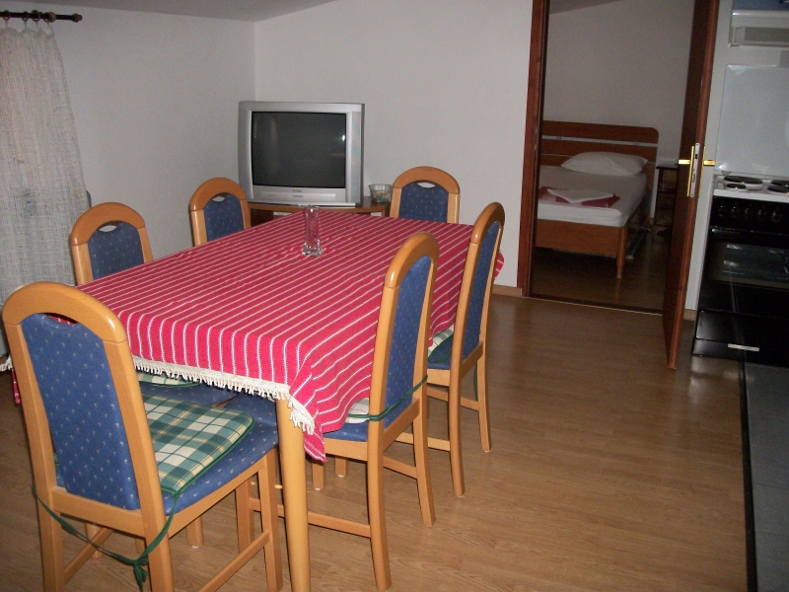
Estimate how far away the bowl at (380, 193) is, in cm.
466.4
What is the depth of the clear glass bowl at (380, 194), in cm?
466.4
